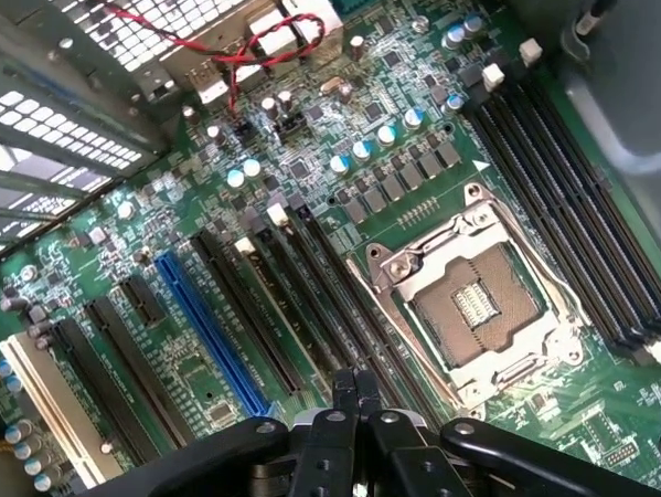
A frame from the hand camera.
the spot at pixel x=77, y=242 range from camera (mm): 211
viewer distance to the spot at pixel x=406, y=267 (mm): 205
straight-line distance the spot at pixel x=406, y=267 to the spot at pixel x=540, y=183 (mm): 75
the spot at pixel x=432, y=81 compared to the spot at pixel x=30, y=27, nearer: spot at pixel x=30, y=27
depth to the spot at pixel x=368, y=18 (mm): 213
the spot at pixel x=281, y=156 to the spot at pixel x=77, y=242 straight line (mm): 110
